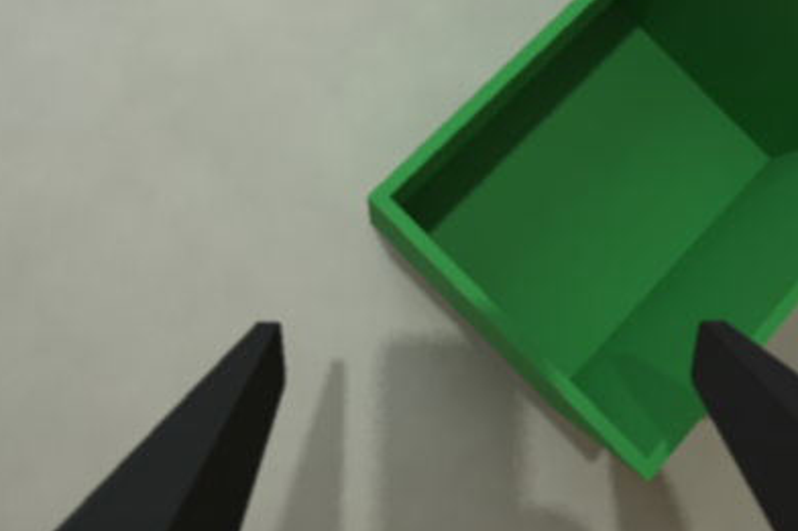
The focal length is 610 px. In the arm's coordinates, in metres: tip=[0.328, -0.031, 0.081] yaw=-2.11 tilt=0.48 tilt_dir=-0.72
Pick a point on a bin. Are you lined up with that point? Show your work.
Bin: pixel (664, 167)
Where the gripper would land: (438, 314)
Error right in the picture ≈ 0.075 m
Error up in the picture ≈ 0.047 m
Picture right, in the arm's axes = (cos(yaw), sin(yaw)) = (cos(-2.11), sin(-2.11)) = (-0.513, -0.858)
Picture up, in the arm's axes = (-sin(yaw), cos(yaw)) = (0.858, -0.513)
Move = error right × picture right + error up × picture up = 0.075 × (-0.513, -0.858) + 0.047 × (0.858, -0.513) = (0.002, -0.088) m
Goal = tip + move = (0.328, -0.031) + (0.002, -0.088) = (0.330, -0.119) m
Length of the move = √(0.002² + (-0.088)²) = 0.088 m
Lined up (within 0.02 m)? 0.088 ≥ 0.02, so no
